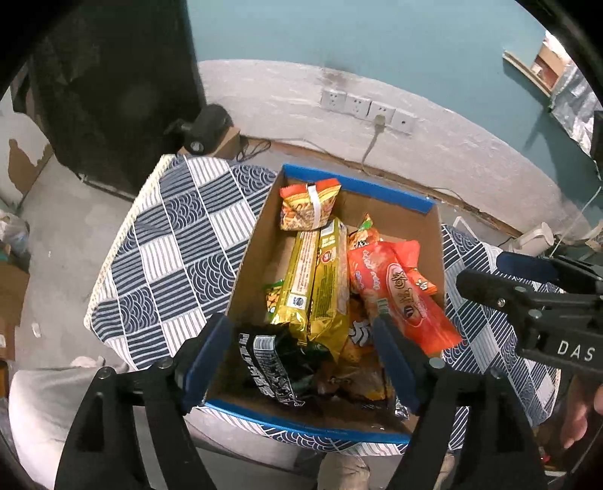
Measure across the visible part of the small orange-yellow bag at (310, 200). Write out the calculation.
True size ≈ 6.5 cm
Endpoints: (310, 182), (310, 230)
Size in pixels = 230 − 182 = 48 px
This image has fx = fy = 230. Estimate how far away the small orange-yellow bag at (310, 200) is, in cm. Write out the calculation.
Depth = focal length × true size ÷ size in pixels = 230 × 6.5 ÷ 48 = 31.1 cm
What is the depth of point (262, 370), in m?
0.210
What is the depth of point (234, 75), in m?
0.653
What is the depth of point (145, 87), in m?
0.471
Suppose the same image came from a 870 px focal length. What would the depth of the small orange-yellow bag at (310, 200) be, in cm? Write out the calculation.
Depth = focal length × true size ÷ size in pixels = 870 × 6.5 ÷ 48 = 117.8 cm
